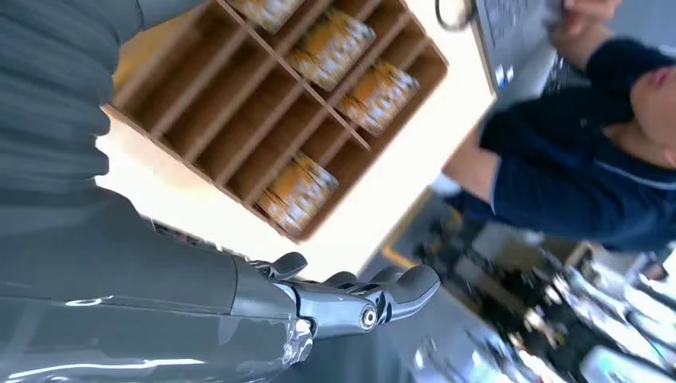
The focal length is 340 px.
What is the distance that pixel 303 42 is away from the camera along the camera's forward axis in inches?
8.76

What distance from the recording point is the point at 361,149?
271 mm

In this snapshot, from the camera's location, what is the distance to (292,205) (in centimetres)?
25.5

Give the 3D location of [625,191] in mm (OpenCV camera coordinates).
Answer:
(517, -9, 609)

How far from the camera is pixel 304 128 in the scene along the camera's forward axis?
0.244 m

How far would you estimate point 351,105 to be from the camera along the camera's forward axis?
9.68 inches

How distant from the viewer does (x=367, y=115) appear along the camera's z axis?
0.246 meters

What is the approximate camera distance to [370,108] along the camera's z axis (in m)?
0.244

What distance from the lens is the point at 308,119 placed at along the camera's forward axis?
0.244 m
